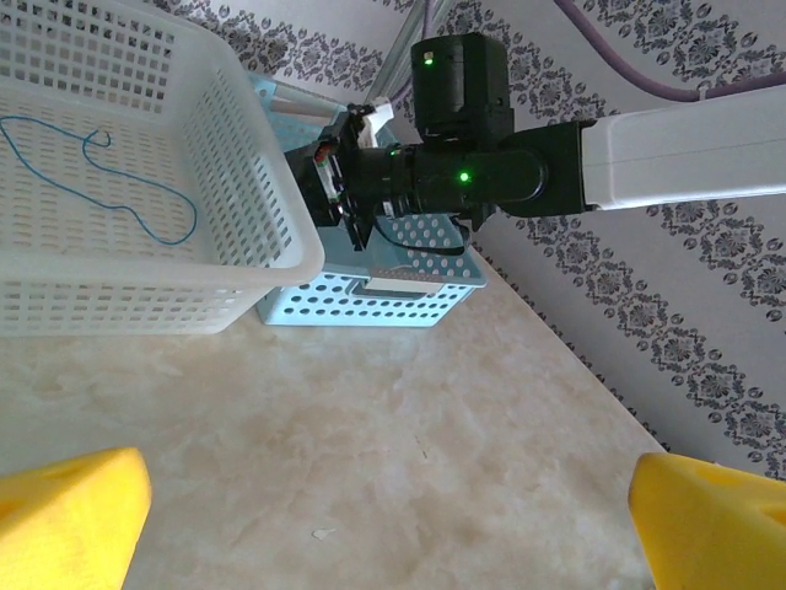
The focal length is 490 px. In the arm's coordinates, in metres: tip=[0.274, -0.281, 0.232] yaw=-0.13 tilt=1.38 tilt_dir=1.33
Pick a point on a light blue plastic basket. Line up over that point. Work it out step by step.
Light blue plastic basket: pixel (432, 282)
Going straight down, the gripper lands: below the picture
Gap right in the picture ≈ 0.112 m
Gap up in the picture ≈ 0.278 m
Picture right, in the arm's axes = (cos(yaw), sin(yaw)) = (cos(-0.13), sin(-0.13)) = (0.992, -0.130)
Picture up, in the arm's axes = (-sin(yaw), cos(yaw)) = (0.130, 0.992)
Move = gap right * picture right + gap up * picture up = 0.112 * (0.992, -0.130) + 0.278 * (0.130, 0.992) = (0.147, 0.261) m
Target = tip + move = (0.274, -0.281) + (0.147, 0.261) = (0.421, -0.020) m
Length of the move = sqrt(0.147^2 + 0.261^2) = 0.300 m
Lined up already (within 0.02 m)? 0.300 >= 0.02, so no
